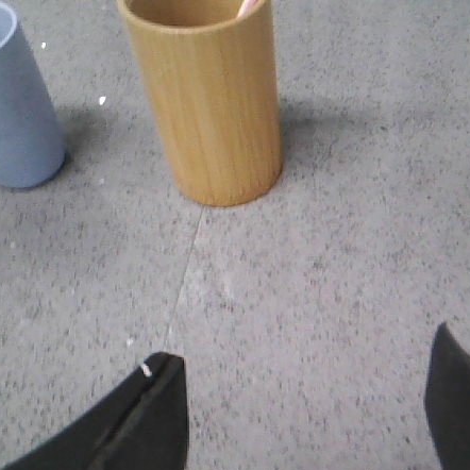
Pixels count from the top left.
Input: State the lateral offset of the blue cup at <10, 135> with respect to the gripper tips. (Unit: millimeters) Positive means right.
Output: -184
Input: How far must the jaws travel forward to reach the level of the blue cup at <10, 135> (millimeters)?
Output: 237
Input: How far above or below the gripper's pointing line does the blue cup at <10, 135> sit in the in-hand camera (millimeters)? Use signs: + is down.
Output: -17
